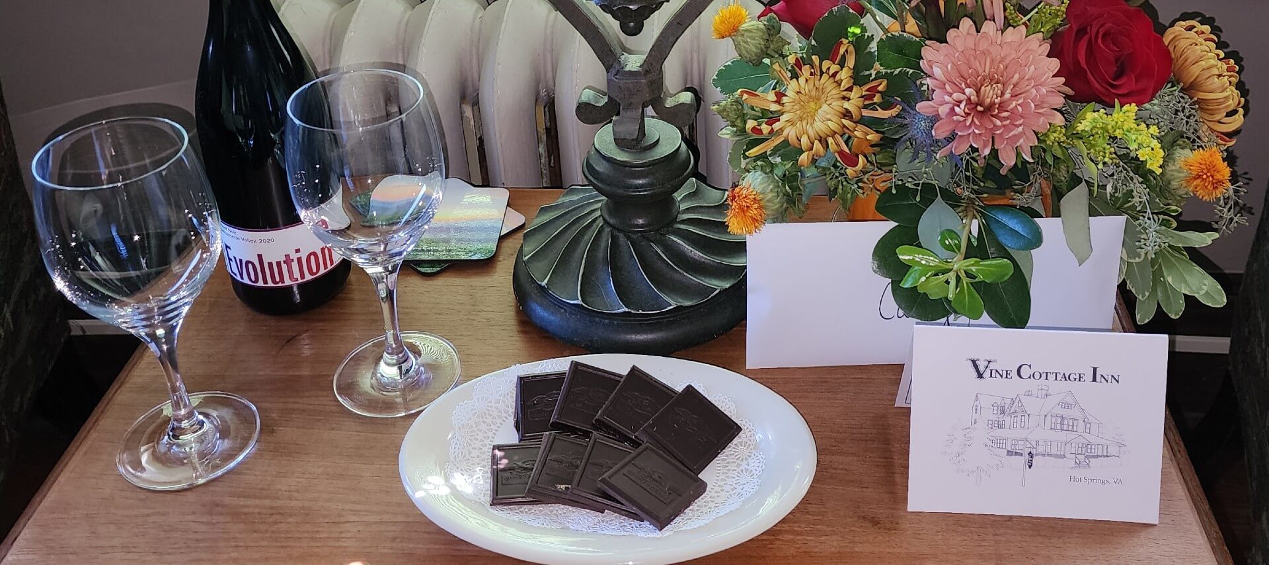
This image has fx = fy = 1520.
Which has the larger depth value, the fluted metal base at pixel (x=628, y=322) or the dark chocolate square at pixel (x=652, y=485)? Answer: the fluted metal base
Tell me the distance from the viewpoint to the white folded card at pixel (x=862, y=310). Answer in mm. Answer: 870 millimetres
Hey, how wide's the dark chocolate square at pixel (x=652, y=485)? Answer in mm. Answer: 49 millimetres
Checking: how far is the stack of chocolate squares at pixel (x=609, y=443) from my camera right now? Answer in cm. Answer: 79.4 centimetres
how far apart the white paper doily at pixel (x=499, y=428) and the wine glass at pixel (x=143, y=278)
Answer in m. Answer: 0.202 metres
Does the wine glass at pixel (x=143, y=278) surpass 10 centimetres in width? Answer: nope
